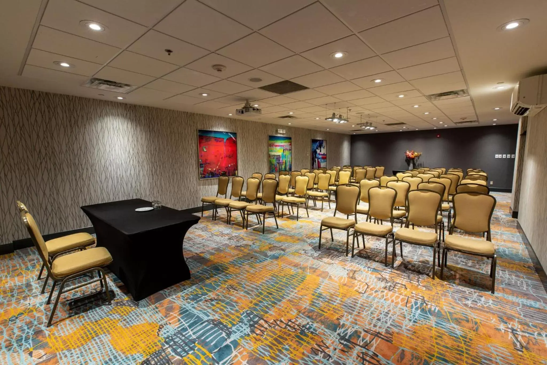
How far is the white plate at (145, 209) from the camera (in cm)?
371.7
